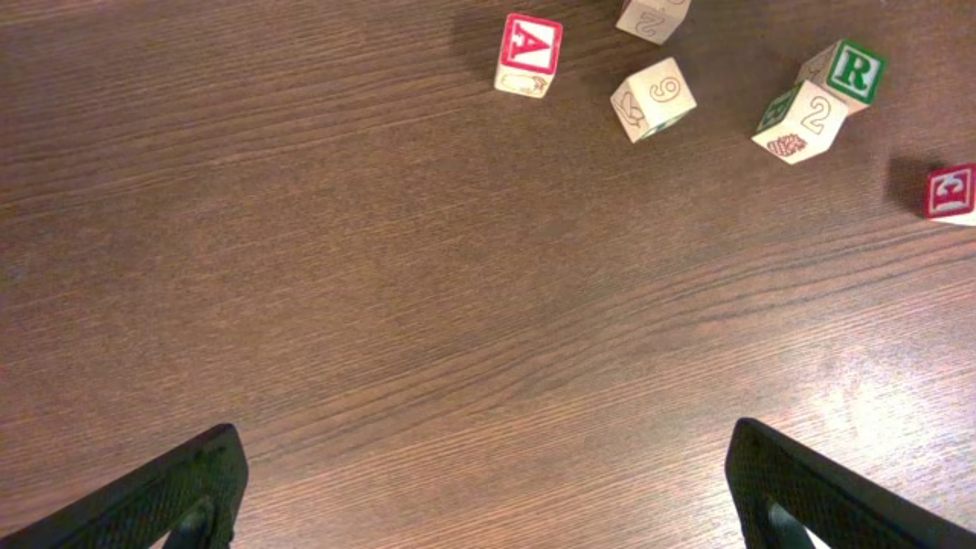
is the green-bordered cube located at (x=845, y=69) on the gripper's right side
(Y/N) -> Y.
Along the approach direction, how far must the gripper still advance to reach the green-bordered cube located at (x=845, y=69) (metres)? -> 0.227
